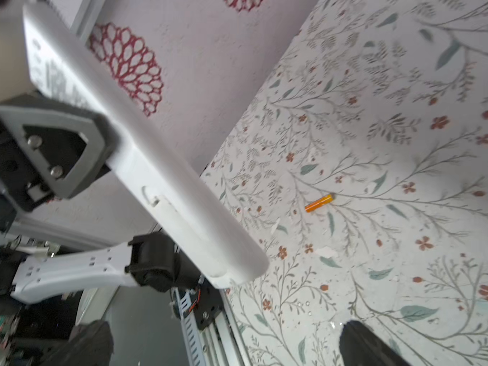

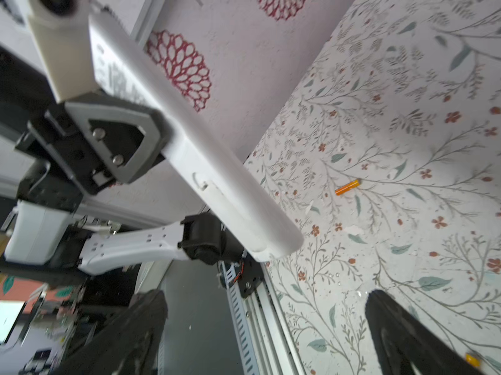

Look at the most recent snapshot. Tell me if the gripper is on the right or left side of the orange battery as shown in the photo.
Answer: Left
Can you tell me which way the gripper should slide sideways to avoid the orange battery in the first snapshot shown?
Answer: Left
